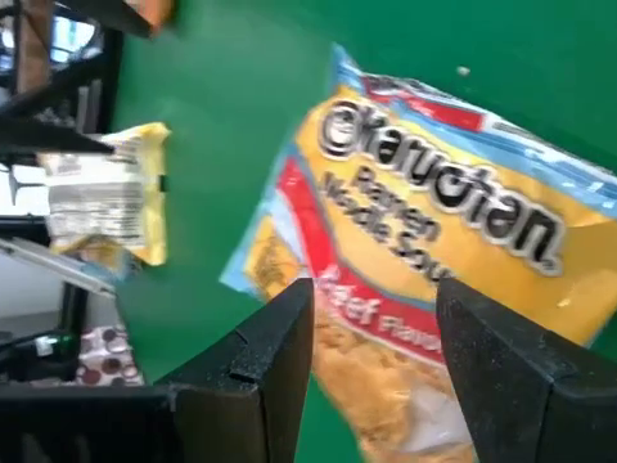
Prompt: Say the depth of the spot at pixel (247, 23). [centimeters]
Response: 26.1 centimeters.

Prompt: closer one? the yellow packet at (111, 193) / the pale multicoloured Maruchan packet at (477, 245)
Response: The pale multicoloured Maruchan packet.

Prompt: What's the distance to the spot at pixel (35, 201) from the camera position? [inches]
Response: 21.8 inches.

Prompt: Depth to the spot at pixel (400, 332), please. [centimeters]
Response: 13.6 centimeters.

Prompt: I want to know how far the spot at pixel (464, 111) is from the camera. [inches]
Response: 5.1 inches.

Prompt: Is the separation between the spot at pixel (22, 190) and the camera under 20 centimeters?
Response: No.

